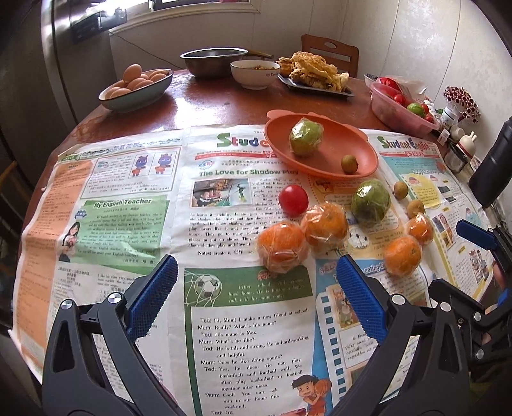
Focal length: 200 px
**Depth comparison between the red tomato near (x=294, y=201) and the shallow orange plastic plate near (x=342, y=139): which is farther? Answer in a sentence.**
Of the red tomato near (x=294, y=201) and the shallow orange plastic plate near (x=342, y=139), the camera is farther from the shallow orange plastic plate.

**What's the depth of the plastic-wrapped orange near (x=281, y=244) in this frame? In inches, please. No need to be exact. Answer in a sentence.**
From the viewpoint of this photo, the plastic-wrapped orange near (x=281, y=244) is 5 in away.

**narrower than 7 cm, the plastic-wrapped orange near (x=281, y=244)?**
Yes.

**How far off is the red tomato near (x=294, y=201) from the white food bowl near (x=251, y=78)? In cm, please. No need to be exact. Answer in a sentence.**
The red tomato near (x=294, y=201) lies at a distance from the white food bowl near (x=251, y=78) of about 32 cm.

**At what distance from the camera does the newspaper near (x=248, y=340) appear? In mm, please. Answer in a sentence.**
The newspaper near (x=248, y=340) appears at a camera distance of 121 mm.

